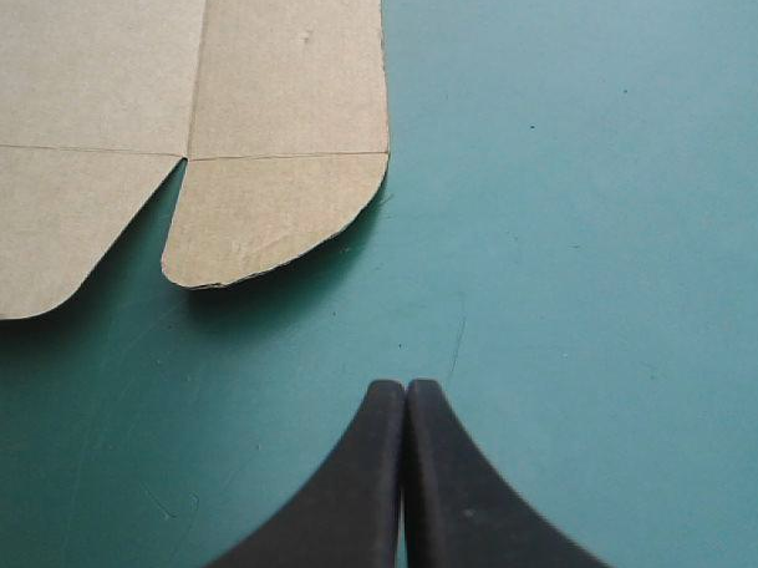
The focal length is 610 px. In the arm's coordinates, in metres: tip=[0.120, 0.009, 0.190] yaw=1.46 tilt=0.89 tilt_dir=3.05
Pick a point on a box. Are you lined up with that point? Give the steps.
Box: pixel (275, 216)
Spot straight below the gripper: (405, 514)
Offset right in the image ≈ -0.059 m
Offset up in the image ≈ 0.122 m
Image right, in the arm's axes = (cos(yaw), sin(yaw)) = (cos(1.46), sin(1.46)) = (0.111, 0.994)
Image up, in the arm's axes = (-sin(yaw), cos(yaw)) = (-0.994, 0.111)
Move = offset right × image right + offset up × image up = -0.059 × (0.111, 0.994) + 0.122 × (-0.994, 0.111) = (-0.128, -0.045) m
New position = tip + move = (0.120, 0.009) + (-0.128, -0.045) = (-0.008, -0.036) m
Distance to move = √((-0.128)² + (-0.045)²) = 0.136 m
Lined up (within 0.02 m)? 0.136 ≥ 0.02, so no
